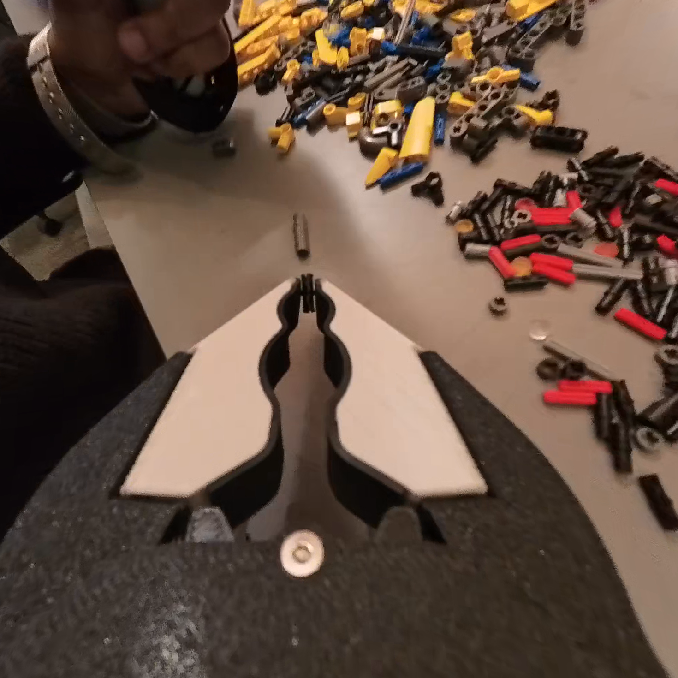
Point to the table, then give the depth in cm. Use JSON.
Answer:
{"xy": [205, 235], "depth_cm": 20.5}

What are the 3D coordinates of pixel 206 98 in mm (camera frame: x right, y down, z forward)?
(-78, -140, 203)

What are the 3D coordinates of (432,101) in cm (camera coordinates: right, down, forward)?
(5.0, -12.9, 19.9)

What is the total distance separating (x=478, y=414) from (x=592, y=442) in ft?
0.283

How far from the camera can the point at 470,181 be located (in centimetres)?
18.9

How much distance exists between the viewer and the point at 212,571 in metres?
0.051

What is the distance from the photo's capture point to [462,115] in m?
0.204

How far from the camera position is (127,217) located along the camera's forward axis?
0.221m

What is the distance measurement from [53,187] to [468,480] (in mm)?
335

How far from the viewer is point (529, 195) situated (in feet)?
0.578

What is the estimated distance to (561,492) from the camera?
6.9 cm

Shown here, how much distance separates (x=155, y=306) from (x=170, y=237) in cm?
4.5

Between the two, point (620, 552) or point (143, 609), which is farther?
point (620, 552)

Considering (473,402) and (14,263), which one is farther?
(14,263)

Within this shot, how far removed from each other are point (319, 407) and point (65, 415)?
0.395ft

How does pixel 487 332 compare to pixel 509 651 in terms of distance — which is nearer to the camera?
pixel 509 651

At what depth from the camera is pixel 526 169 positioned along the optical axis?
0.610ft

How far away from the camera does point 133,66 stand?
0.188 m

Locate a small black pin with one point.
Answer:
(306, 293)
